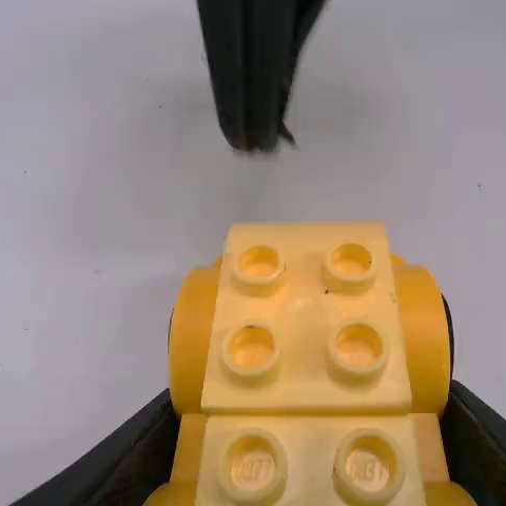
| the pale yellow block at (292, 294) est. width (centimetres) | 3 |
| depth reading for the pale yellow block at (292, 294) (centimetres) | 8 |
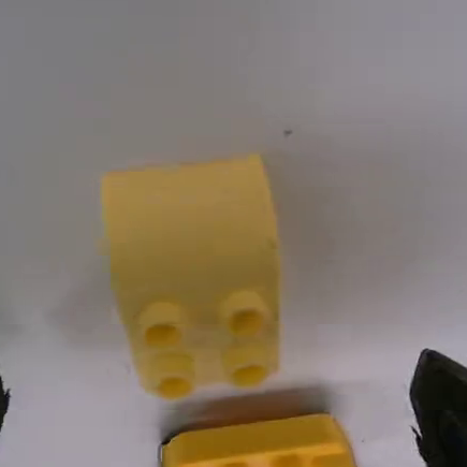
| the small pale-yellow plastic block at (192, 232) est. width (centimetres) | 3 |
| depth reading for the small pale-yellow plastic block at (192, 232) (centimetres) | 8 |
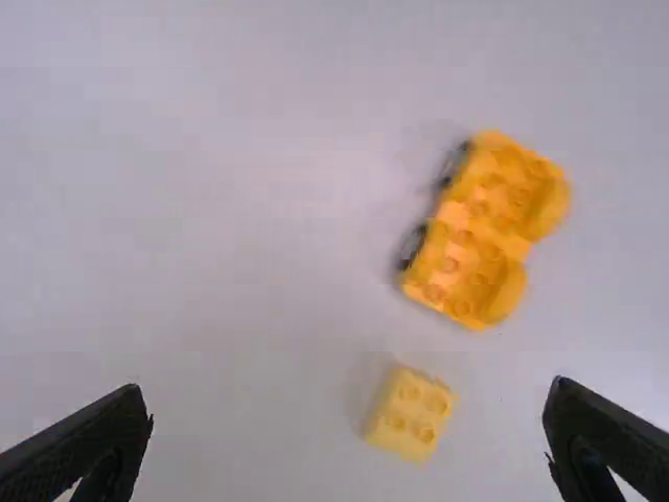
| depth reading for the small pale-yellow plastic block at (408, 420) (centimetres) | 21 |
